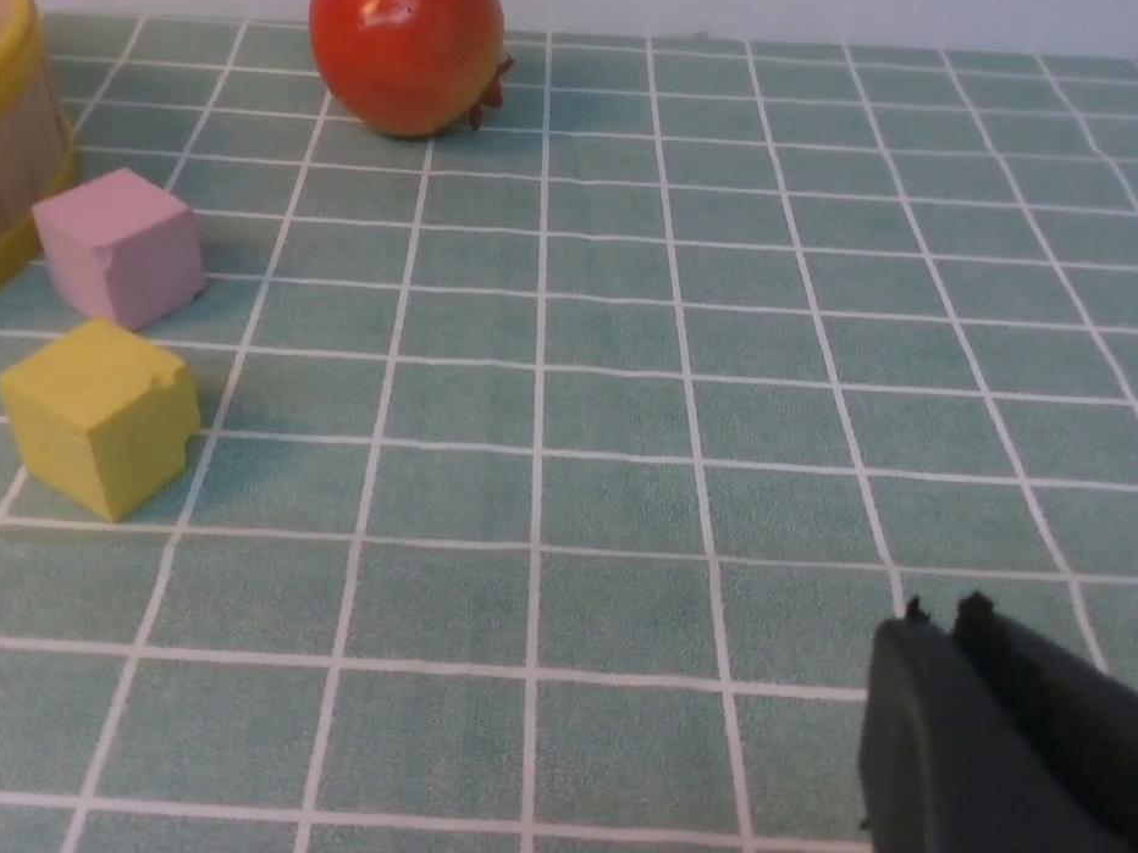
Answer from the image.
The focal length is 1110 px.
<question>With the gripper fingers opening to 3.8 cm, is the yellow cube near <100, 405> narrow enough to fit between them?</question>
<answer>No.</answer>
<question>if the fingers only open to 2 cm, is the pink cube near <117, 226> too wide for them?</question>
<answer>Yes.</answer>
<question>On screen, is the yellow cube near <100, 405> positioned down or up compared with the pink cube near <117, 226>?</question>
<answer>Down.</answer>
